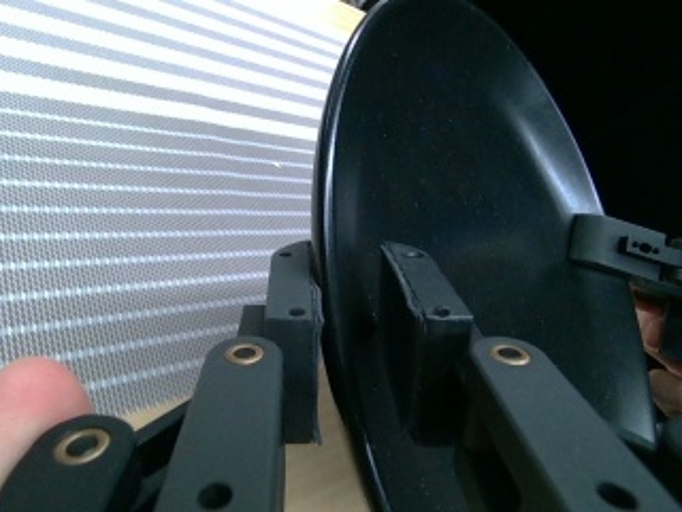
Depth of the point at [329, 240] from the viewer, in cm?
9.5
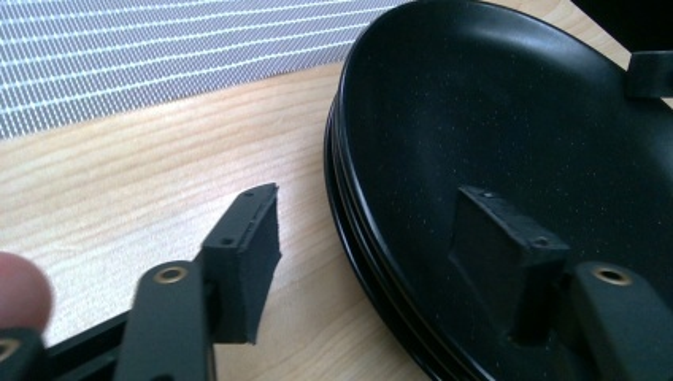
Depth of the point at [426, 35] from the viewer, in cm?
18.0
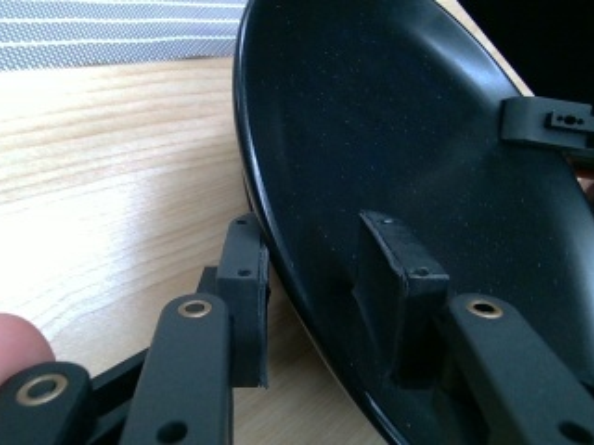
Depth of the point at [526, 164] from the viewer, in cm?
21.5
